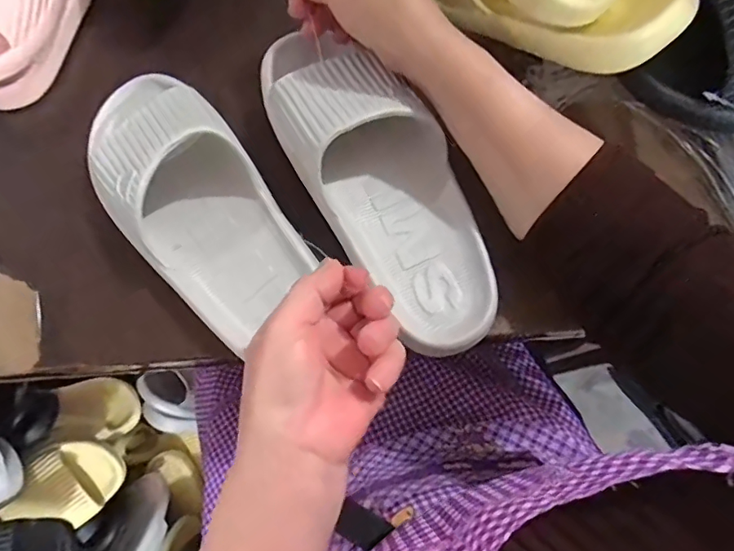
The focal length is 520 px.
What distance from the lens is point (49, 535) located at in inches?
23.17

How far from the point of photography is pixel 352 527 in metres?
0.368

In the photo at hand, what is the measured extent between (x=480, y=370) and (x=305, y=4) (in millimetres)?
396

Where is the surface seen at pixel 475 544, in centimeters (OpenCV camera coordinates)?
(4.1, 10.3, 19.8)

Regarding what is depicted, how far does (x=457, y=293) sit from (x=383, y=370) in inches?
4.49

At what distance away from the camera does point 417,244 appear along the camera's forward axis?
14.52 inches

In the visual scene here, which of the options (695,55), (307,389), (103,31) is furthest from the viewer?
(103,31)

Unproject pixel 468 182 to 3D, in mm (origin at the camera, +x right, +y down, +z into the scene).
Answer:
(72, -66, 369)

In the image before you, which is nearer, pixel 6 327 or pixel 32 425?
pixel 6 327

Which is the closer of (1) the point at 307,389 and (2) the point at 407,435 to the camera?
(1) the point at 307,389

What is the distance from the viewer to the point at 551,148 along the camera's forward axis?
12.82 inches

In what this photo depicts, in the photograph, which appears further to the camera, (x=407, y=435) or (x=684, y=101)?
(x=407, y=435)

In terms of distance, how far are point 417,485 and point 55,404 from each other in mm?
555

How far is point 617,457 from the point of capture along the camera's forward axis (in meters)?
0.221

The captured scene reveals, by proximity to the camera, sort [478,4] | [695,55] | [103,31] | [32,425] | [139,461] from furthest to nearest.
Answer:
[139,461] > [32,425] > [103,31] > [478,4] > [695,55]

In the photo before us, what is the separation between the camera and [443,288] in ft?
1.181

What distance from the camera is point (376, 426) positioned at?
1.803 ft

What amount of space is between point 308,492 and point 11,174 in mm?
375

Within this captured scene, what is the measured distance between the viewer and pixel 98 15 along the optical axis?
0.452 m

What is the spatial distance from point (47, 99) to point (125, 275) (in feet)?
0.562

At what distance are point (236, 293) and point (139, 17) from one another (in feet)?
0.931

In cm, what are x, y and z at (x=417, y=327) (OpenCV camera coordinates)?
(3.4, 3.5, 34.8)

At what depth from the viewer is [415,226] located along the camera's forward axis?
14.71 inches
